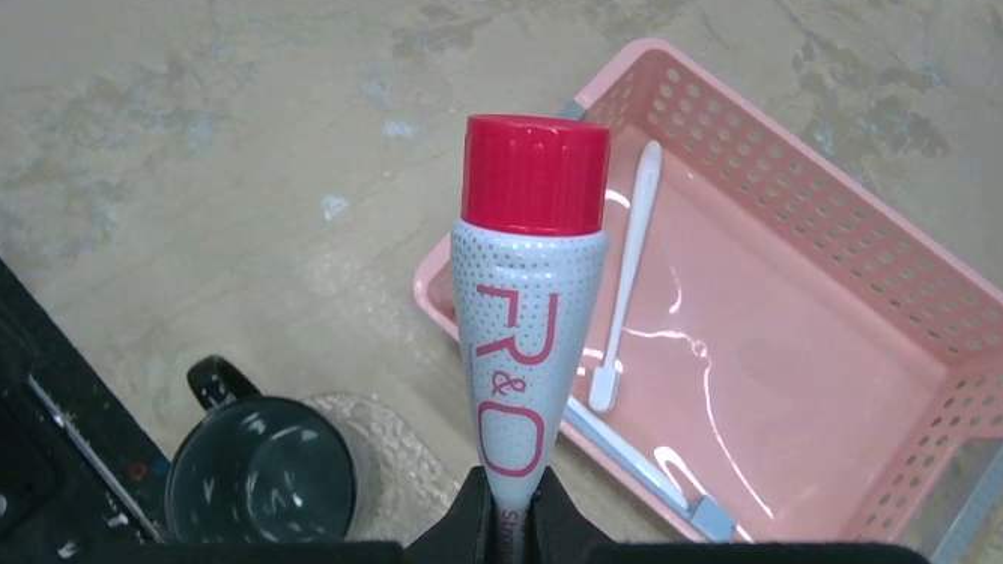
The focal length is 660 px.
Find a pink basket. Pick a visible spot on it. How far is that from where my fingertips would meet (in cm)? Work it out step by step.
Where the fingertips would meet: pixel (513, 471), depth ≈ 14.6 cm
Pink basket: pixel (877, 381), depth ≈ 41.5 cm
Ahead = object depth - fingertip depth = 41.5 - 14.6 = 26.9 cm
Right of the fingertips ≈ 22.8 cm
Down from the fingertips ≈ 0.9 cm
Total distance = sqrt(ahead^2 + right^2 + down^2) = sqrt(26.9^2 + 22.8^2 + 0.9^2) = 35.3 cm
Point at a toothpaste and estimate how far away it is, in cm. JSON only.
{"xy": [528, 238], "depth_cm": 11.2}
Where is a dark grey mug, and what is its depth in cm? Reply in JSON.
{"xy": [262, 479], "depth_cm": 37.9}
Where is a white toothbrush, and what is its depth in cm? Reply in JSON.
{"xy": [603, 391], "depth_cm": 39.3}
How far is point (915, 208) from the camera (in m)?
0.446
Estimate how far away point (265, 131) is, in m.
0.446
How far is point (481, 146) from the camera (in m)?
0.113
